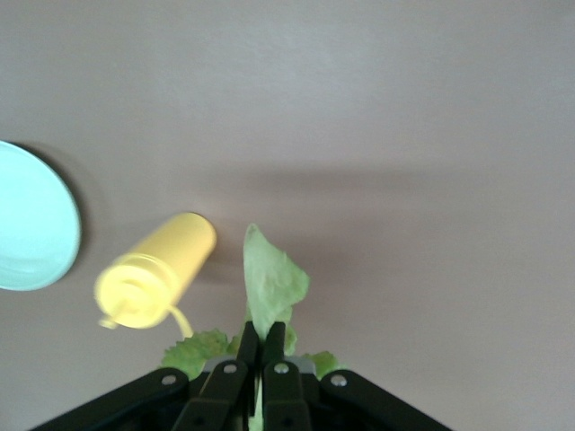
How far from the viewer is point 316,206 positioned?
0.433 meters

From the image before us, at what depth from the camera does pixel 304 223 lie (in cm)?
44.0

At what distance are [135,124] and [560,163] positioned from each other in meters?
0.507

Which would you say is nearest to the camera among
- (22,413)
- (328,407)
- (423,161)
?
(328,407)

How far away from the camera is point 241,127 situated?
1.350 ft

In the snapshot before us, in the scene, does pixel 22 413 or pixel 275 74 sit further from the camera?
pixel 22 413

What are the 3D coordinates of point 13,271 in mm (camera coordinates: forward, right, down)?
(470, -377, 75)

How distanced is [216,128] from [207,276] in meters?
0.195

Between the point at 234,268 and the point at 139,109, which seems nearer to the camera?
the point at 139,109

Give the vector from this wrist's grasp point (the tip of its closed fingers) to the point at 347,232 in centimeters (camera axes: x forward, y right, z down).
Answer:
(27.7, 8.4, -4.1)

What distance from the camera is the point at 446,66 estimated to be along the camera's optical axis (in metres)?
0.381

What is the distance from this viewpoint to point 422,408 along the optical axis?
515 millimetres

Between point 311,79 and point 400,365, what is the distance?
1.331 feet

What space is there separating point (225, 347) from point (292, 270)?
4.6 cm

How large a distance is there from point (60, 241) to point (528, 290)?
62.0 centimetres

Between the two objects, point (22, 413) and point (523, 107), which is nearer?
point (523, 107)

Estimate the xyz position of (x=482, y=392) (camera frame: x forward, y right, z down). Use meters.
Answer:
(0.501, 0.280, 0.256)

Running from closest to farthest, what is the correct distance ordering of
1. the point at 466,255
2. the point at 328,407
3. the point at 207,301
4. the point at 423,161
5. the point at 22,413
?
the point at 328,407 → the point at 423,161 → the point at 466,255 → the point at 207,301 → the point at 22,413

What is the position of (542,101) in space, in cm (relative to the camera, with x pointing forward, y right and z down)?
(38.6, 28.3, -13.0)

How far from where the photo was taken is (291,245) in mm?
450

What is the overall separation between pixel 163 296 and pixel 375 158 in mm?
277

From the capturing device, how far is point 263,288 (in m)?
0.152

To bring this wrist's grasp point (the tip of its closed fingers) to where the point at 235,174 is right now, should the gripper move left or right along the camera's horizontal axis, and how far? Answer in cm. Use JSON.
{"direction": "left", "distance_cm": 5.5}

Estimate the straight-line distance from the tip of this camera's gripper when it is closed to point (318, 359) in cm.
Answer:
2.7

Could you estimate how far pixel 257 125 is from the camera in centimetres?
41.0

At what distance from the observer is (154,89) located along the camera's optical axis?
0.404m

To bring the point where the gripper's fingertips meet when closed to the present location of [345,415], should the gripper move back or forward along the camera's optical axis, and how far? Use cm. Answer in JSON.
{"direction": "back", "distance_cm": 6.2}
